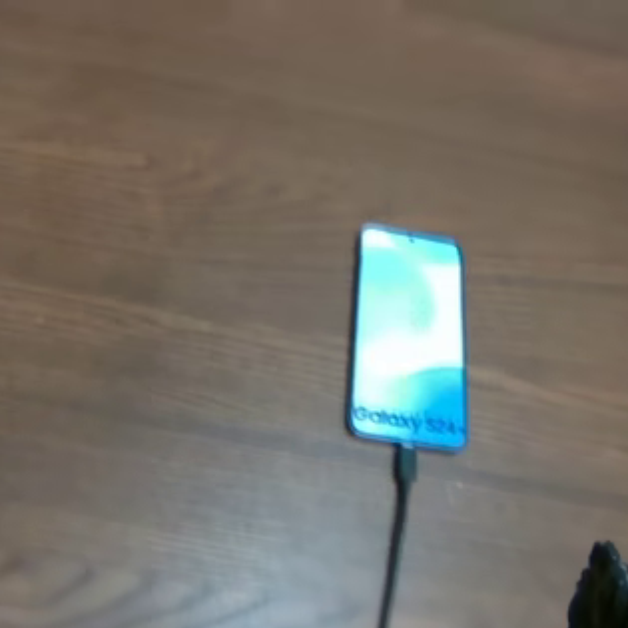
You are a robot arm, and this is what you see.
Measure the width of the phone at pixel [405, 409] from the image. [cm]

Something like 7.4 cm.

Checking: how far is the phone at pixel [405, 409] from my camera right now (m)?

Estimated at 0.399 m.

